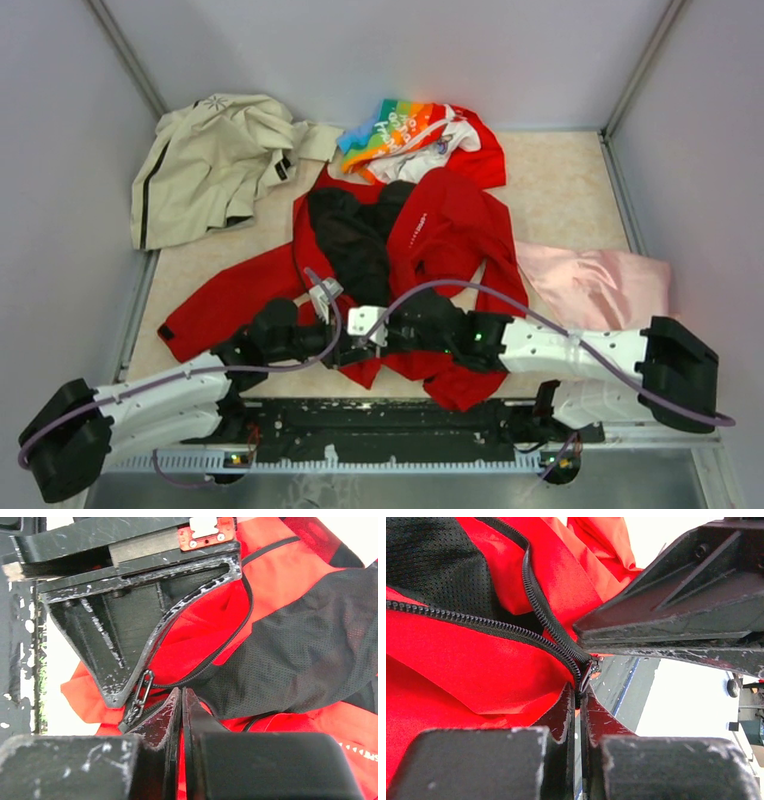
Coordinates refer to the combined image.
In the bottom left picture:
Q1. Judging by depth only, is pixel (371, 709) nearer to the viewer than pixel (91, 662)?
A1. no

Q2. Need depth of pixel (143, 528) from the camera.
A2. 8.6 centimeters

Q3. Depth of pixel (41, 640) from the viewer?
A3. 23.0 centimeters

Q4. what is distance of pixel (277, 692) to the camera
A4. 23.0 centimeters

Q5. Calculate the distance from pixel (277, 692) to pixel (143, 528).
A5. 19.6 centimeters

